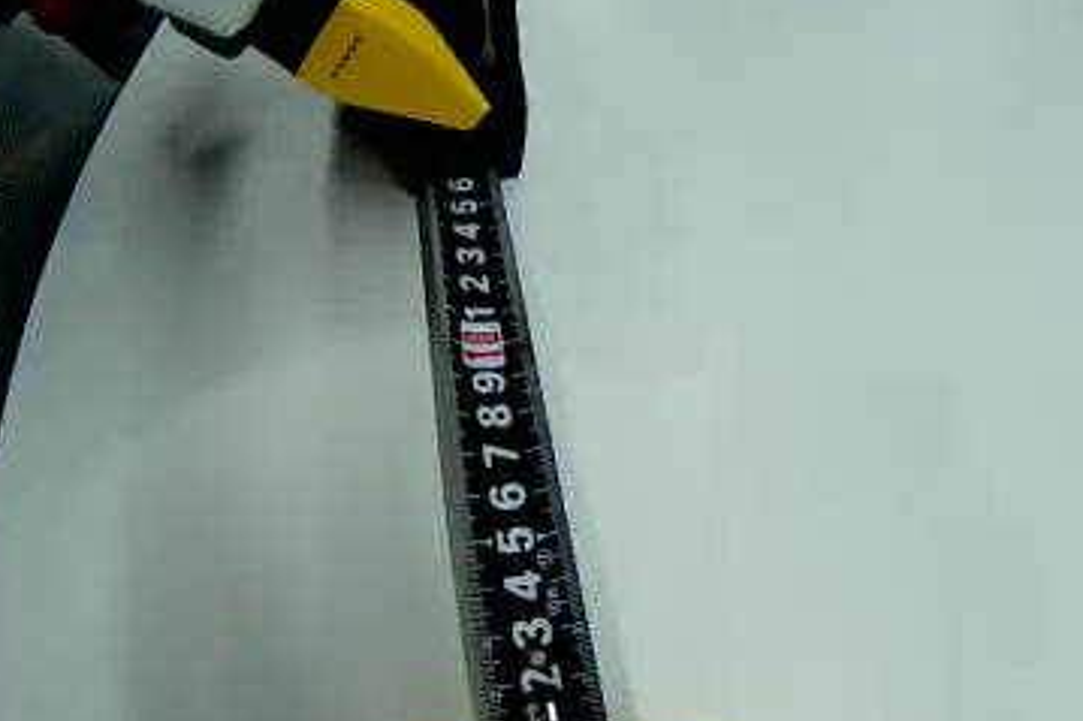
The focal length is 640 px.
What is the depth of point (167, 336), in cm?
17.5
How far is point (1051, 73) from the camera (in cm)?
24.4
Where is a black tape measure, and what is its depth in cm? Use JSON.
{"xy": [529, 644], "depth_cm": 12.3}
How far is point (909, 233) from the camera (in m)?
0.18
